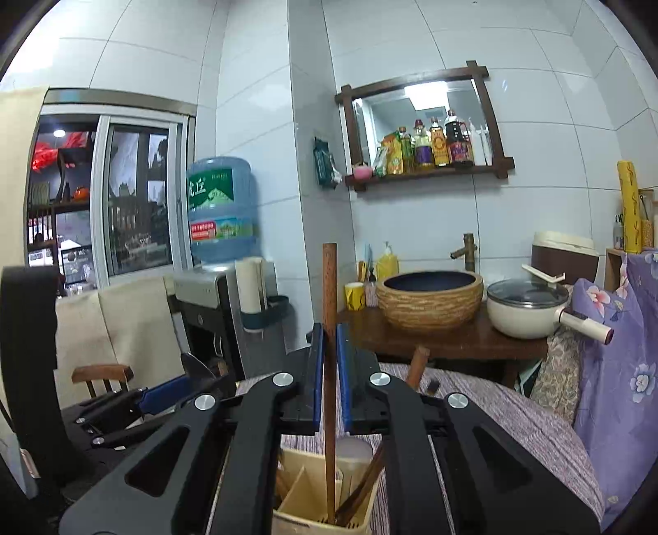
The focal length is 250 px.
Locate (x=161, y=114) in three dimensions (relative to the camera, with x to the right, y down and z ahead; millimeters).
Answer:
(-744, -671, 785)

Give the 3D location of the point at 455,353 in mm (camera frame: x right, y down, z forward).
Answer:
(343, 239, 602)

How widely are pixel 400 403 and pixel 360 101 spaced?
1330 mm

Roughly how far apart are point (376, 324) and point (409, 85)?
1066 mm

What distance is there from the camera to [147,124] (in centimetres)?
74.2

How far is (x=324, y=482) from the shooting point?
172 mm

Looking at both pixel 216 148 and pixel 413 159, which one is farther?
pixel 216 148

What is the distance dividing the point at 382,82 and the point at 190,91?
36.93 inches

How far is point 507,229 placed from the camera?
854 mm

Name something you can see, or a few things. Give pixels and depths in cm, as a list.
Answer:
- single wooden chopstick [329, 288]: 12.6 cm

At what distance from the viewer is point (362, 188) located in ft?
3.714

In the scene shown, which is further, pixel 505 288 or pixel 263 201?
pixel 263 201

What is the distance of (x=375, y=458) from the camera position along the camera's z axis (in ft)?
0.485

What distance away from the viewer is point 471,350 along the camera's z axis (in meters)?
0.580

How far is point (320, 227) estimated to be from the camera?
0.967 metres

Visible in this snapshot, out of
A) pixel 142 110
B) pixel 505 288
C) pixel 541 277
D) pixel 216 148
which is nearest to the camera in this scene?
pixel 541 277

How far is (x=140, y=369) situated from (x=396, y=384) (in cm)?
104.9

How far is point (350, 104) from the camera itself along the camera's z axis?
106.5 cm
